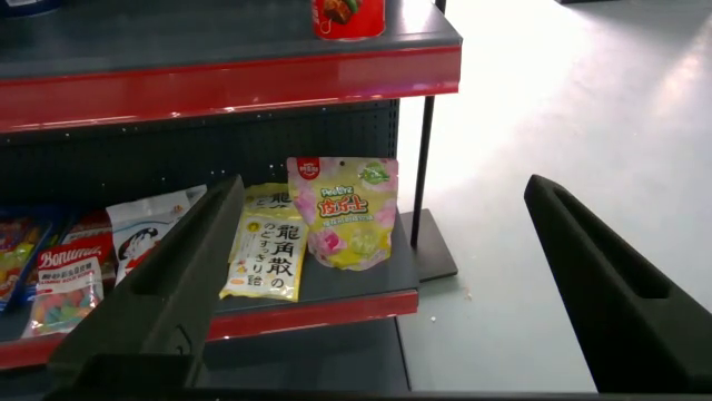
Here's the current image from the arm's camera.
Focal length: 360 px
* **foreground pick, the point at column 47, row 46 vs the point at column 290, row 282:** The point at column 47, row 46.
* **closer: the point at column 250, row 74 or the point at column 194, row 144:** The point at column 250, row 74.
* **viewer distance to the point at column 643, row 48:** 2229 mm.
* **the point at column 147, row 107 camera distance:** 299 mm.
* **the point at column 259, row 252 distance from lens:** 655 mm.
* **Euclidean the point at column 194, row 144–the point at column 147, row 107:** 442 mm.
